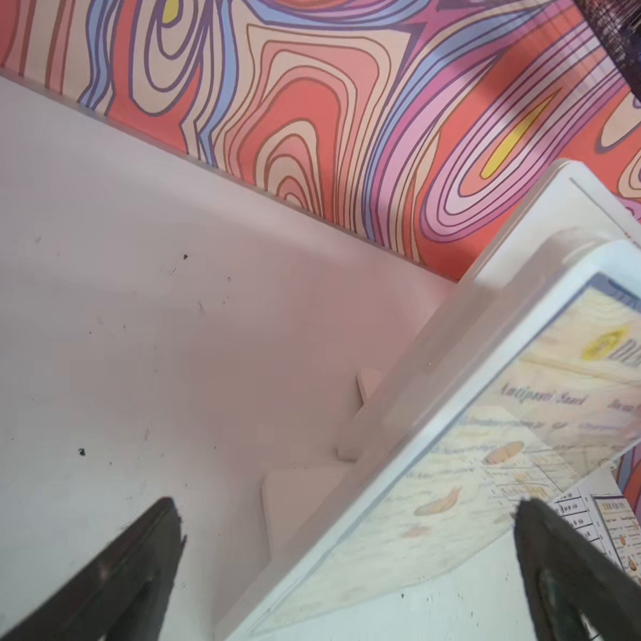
gripper advance to level with the small DIM SUM INN menu: 7.4 cm
the small DIM SUM INN menu left/right of gripper: right
